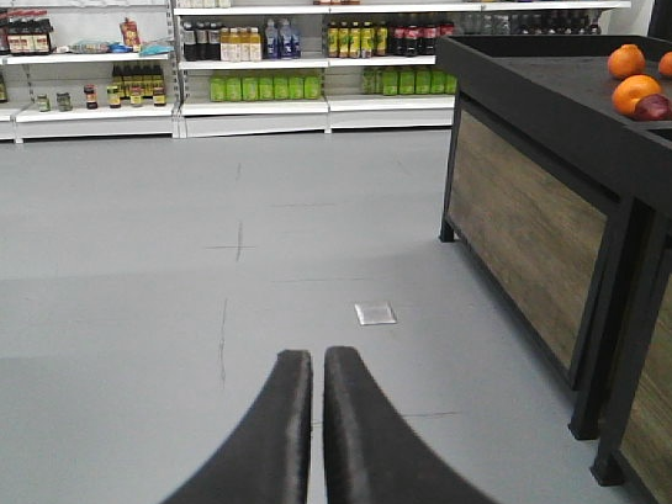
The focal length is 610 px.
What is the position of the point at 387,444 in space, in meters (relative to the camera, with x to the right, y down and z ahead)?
(0.007, 0.026, 0.084)

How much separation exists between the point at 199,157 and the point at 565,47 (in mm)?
2006

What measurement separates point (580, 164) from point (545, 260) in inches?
13.18

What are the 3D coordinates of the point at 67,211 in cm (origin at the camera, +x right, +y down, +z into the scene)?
(-120.4, -18.2, 270.7)

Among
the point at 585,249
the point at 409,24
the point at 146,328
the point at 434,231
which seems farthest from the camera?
the point at 409,24

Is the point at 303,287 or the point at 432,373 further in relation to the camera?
the point at 303,287

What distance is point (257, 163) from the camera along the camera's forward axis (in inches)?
131.45

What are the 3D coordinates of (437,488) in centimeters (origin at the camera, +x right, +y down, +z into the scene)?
(1.2, 2.8, 7.3)

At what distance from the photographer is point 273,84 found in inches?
153.81

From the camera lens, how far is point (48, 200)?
2812 millimetres

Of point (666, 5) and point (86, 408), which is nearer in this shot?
point (86, 408)

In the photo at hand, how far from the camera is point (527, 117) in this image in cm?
150.3

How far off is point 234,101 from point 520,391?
288.2 cm

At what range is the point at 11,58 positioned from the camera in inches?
139.08

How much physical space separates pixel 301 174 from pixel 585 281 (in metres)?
1.99

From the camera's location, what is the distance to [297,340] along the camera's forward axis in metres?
1.82

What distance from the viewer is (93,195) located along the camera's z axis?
288.2 centimetres

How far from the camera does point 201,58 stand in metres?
3.77

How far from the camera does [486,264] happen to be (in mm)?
1993

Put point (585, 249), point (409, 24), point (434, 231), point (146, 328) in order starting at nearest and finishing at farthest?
point (585, 249) < point (146, 328) < point (434, 231) < point (409, 24)

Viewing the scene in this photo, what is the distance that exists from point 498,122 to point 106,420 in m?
1.35

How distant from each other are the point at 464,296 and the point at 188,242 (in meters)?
1.10

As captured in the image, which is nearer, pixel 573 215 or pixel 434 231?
pixel 573 215
